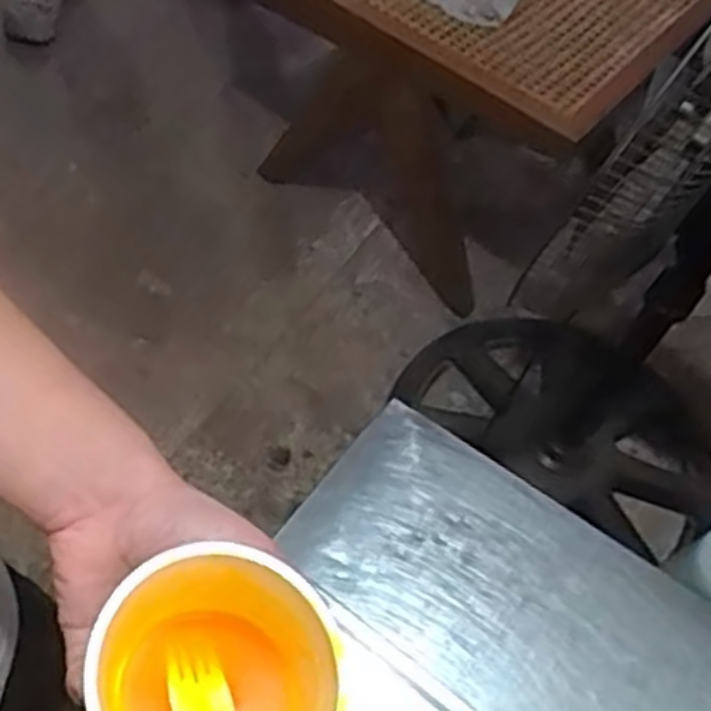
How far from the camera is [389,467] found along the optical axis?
1.884 ft

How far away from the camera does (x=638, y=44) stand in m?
1.390

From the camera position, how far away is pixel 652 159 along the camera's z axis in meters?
1.104

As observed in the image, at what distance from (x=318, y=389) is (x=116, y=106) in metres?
0.711

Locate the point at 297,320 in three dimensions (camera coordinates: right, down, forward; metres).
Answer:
(-0.108, -0.064, 1.566)

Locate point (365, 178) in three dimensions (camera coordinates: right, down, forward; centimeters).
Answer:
(0.7, -32.3, 167.1)

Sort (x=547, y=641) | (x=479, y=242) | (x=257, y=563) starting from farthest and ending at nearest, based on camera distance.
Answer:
(x=479, y=242), (x=547, y=641), (x=257, y=563)

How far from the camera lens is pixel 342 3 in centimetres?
130.8

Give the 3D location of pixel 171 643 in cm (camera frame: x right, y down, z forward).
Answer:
(-8.2, 12.6, 39.8)

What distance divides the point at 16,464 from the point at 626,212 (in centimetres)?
100.4

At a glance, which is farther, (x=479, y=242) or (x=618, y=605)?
(x=479, y=242)

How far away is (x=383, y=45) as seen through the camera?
4.304 ft

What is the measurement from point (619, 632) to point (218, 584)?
0.808 ft

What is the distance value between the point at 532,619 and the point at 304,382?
3.225 ft

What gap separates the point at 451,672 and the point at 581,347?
3.673ft

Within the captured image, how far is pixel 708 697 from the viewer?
526 mm

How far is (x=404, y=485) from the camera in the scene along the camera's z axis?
56.7 centimetres

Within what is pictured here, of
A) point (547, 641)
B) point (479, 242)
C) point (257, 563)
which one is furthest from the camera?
point (479, 242)

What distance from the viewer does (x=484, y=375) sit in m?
1.526

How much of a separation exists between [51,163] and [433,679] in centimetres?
141.8

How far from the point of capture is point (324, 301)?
1.587 meters

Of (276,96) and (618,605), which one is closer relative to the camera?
(618,605)
